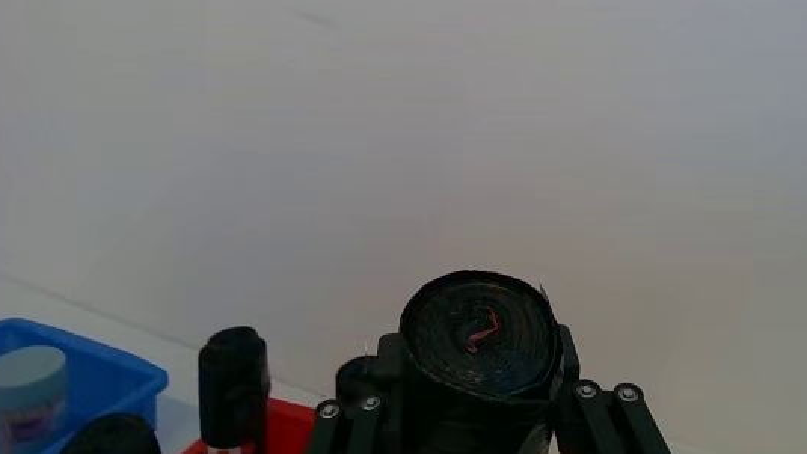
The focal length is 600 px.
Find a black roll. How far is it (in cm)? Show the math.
Location: (478, 331)
Endpoints: (406, 377), (558, 367)
Size in pixels = √((558 − 406)² + (377 − 367)²) = 152 px
Physical size ≈ 3.6 cm
Distance = focal length × physical size / size in pixels = 600 × 3.6 / 152 = 14.2 cm
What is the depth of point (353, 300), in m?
0.53
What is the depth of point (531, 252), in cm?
44.8
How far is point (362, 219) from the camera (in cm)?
49.6
